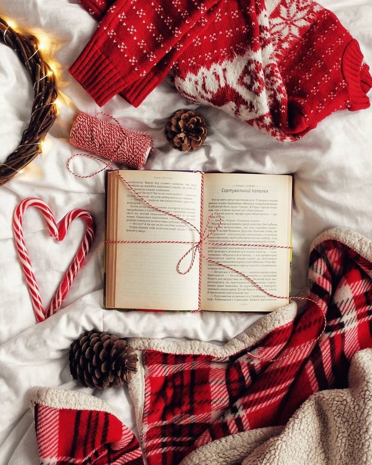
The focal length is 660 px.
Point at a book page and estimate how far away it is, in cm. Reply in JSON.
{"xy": [247, 226], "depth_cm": 94.2}
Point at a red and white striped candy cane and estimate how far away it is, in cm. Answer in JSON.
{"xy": [58, 236], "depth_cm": 95.5}
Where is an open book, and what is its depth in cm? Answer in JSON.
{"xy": [204, 277], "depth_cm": 94.5}
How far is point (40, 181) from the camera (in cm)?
94.1
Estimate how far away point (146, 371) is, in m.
0.948
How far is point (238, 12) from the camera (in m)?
0.891
